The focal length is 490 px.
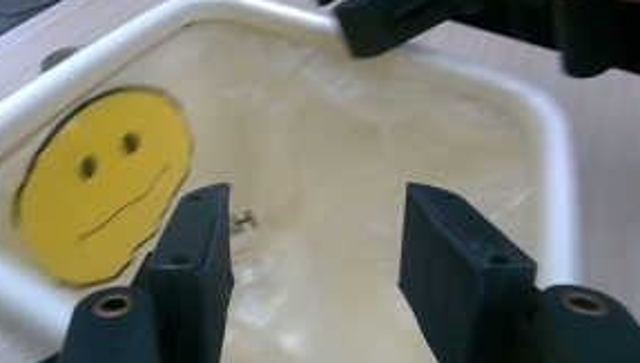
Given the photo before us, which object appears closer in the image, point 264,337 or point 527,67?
point 264,337

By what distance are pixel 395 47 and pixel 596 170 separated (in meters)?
0.257

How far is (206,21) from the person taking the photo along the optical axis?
204 millimetres

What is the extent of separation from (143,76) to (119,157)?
0.033m

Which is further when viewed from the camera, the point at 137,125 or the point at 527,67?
the point at 527,67

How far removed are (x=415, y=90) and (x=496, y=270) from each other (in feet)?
0.459

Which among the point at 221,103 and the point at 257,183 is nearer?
the point at 221,103

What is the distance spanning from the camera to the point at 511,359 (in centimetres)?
7.7

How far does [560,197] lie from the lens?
16.3 centimetres

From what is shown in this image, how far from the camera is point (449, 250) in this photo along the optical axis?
8.5 cm

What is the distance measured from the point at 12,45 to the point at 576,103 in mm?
499

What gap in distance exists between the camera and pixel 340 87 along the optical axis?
0.216m

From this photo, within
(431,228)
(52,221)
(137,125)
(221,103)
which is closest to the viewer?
(431,228)

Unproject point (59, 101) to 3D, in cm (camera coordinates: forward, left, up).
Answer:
(14.9, 8.4, 2.6)

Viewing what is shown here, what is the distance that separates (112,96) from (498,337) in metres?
0.148

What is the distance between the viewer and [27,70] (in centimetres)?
39.0

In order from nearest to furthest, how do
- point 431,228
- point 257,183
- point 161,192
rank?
point 431,228 → point 161,192 → point 257,183

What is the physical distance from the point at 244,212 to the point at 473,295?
0.616 feet

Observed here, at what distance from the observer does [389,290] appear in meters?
0.262

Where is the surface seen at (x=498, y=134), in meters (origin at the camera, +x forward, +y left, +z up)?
(0.193, -0.068, 0.018)

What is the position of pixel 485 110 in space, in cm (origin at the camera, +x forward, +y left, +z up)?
(19.3, -6.3, 2.8)

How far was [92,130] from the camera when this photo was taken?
0.164 metres

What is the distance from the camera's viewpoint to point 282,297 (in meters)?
0.264
